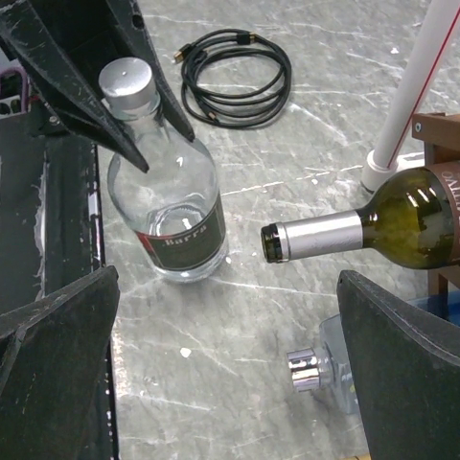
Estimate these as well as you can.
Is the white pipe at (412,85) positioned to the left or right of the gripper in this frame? Right.
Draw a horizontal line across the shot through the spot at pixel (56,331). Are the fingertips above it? Yes.
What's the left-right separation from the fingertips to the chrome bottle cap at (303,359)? 0.054 m to the right.
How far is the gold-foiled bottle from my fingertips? 0.182 m.
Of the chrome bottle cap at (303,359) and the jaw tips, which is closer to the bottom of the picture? The chrome bottle cap at (303,359).
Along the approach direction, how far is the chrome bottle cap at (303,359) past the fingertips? 0.049 m.
